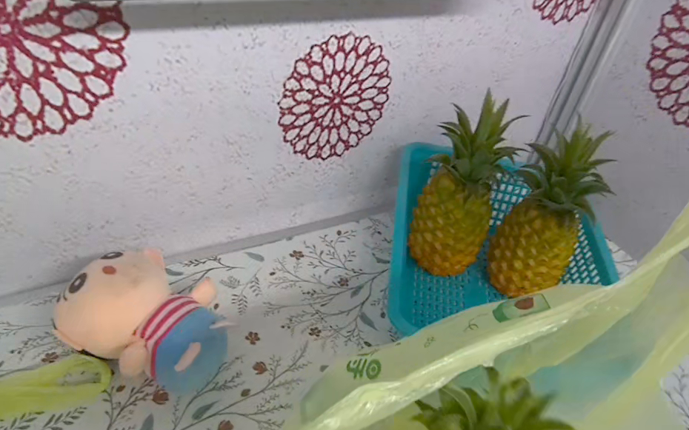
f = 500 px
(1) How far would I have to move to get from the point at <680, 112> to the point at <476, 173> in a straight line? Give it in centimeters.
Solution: 38.7 cm
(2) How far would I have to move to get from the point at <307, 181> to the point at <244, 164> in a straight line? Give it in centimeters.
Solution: 10.5 cm
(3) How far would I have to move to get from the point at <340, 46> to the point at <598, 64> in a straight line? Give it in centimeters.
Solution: 47.9 cm
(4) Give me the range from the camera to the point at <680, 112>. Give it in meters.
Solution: 0.761 m
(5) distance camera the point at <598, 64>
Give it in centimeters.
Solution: 83.4 cm
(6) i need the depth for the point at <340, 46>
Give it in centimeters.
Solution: 60.7 cm
